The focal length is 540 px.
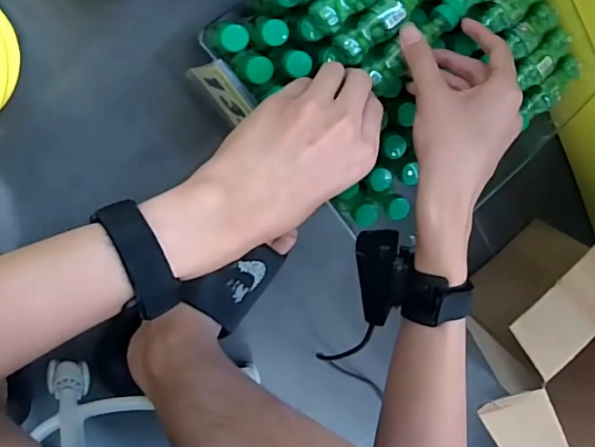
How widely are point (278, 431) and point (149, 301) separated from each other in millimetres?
102

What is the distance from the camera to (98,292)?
0.260 m

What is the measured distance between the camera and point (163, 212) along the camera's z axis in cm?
28.3

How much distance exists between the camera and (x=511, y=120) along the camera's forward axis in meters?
0.357

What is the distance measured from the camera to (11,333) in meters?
0.233

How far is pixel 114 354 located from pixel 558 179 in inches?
23.06

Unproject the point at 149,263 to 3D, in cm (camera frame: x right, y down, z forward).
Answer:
(-7.7, 2.1, 27.1)

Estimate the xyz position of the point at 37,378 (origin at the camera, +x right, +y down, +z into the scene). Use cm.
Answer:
(-28.6, 17.4, 53.0)

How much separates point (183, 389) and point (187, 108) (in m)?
0.259

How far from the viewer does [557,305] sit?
0.482 m

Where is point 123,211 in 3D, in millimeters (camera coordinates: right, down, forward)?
(-94, -6, 280)

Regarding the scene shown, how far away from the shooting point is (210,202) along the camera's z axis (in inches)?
11.52

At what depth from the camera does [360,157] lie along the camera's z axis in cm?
33.3

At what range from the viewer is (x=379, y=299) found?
1.342 ft

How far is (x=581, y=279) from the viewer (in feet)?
1.573
